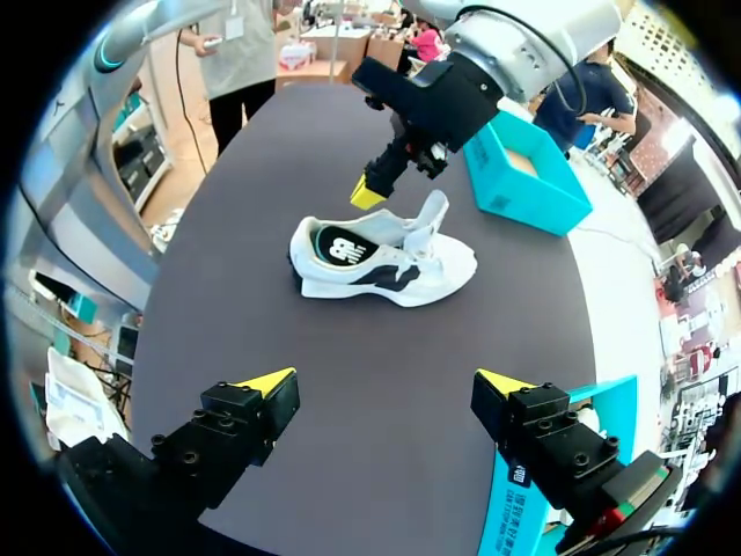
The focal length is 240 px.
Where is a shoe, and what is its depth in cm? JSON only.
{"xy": [382, 254], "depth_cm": 29.9}
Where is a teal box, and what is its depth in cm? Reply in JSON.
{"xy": [549, 202], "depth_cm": 44.5}
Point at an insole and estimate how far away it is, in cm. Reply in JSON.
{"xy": [340, 248], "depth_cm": 31.8}
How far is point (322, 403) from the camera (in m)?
0.302
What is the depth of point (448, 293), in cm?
37.6
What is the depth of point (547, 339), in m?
0.412
